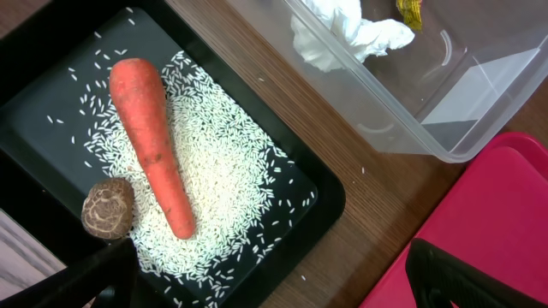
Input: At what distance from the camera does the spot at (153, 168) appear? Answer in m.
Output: Approximately 0.217 metres.
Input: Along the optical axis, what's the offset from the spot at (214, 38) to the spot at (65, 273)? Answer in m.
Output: Depth difference is -0.190 metres.
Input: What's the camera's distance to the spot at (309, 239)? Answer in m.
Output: The depth is 0.235 metres.
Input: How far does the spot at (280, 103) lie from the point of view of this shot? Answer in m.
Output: The depth is 0.267 metres.
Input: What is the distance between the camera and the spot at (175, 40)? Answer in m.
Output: I'd estimate 0.248 metres.
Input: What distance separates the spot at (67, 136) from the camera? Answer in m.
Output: The camera is 0.231 metres from the spot at (67, 136).
